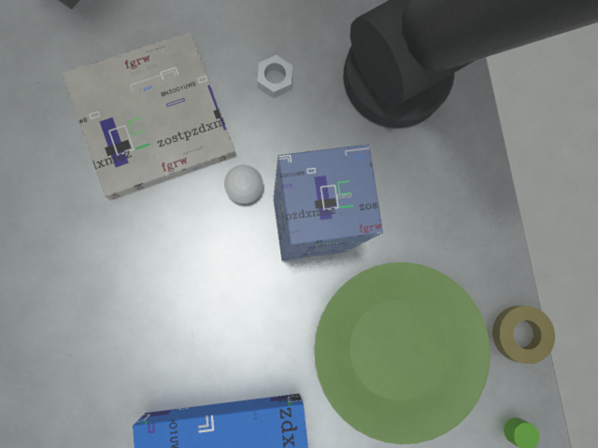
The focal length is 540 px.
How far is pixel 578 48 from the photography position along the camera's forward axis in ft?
4.594

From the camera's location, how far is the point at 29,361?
0.578 m

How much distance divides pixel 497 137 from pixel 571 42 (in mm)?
960

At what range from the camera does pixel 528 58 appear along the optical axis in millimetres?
1387

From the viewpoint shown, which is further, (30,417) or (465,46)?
(30,417)

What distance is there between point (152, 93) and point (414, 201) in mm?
320

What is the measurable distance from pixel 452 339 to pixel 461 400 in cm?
6.5

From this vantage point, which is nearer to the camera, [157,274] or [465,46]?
[465,46]

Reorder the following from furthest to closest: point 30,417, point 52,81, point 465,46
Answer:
point 52,81 > point 30,417 > point 465,46

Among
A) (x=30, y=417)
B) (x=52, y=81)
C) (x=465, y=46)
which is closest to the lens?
(x=465, y=46)

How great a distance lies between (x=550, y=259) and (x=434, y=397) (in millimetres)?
870

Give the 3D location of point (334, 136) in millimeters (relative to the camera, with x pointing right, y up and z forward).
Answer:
(41, 102, 633)

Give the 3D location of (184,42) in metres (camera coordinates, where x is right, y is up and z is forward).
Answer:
(-0.129, 0.205, 0.611)

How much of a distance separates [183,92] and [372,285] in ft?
0.981

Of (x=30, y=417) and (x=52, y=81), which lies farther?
(x=52, y=81)

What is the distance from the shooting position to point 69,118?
0.615m

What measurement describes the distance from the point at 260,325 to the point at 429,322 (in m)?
0.189

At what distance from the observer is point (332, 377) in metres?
0.580

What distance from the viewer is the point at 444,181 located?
63.5 cm

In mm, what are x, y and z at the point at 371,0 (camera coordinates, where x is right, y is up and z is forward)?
(88, 271, 658)

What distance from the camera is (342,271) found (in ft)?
2.012

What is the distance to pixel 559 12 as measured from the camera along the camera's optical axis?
320mm

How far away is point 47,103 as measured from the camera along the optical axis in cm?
61.6
